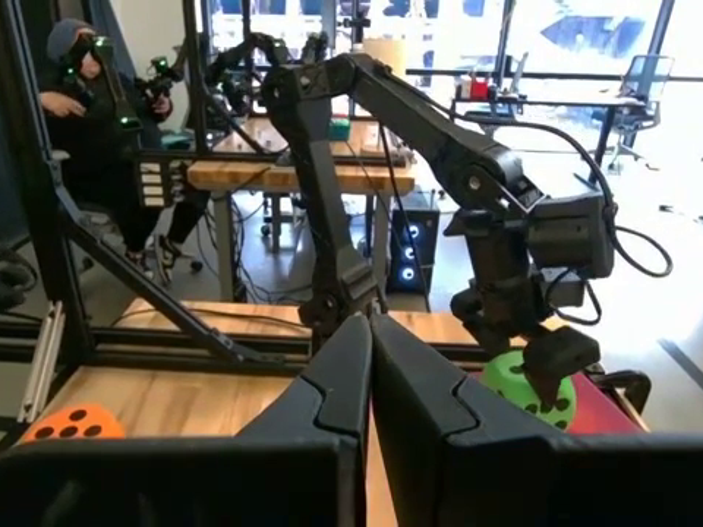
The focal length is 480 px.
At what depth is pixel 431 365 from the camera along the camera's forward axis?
0.079 meters

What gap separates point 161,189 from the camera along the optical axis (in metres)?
1.717

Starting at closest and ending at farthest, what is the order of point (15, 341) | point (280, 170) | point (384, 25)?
point (15, 341), point (280, 170), point (384, 25)

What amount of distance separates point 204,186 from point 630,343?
2.004m

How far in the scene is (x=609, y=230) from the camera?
0.434 metres

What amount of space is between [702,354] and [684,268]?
963mm

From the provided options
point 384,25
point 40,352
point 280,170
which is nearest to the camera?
point 40,352

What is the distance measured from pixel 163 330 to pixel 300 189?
33.0cm

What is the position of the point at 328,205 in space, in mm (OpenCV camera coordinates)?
(-28, -71, 582)

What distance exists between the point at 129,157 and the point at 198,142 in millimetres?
248

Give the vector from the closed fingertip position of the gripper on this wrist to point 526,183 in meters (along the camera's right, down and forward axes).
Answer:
(0.163, -0.095, 0.358)

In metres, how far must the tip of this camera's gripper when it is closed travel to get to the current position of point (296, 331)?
0.652

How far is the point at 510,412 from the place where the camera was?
6.4 cm

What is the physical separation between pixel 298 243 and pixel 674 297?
2.149 meters

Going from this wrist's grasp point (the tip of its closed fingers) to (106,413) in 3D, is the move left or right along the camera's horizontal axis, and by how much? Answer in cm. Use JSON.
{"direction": "left", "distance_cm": 26.0}

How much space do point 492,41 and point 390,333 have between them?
4594 mm

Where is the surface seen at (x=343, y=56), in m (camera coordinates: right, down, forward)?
(-0.009, -0.220, 0.503)

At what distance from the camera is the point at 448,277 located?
272.0 centimetres

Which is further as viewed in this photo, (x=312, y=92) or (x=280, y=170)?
(x=280, y=170)

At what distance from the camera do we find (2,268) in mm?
472

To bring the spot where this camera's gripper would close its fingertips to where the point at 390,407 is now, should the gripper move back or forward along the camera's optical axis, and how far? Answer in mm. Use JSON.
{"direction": "back", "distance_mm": 23}

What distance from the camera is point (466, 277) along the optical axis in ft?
8.954

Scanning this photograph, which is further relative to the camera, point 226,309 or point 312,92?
point 226,309

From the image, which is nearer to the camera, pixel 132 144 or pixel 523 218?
pixel 523 218

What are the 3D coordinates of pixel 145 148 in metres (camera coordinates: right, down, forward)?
(-0.749, -0.418, 1.695)

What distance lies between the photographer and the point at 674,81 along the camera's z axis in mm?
4291

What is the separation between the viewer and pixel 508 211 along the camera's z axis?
1.447 feet
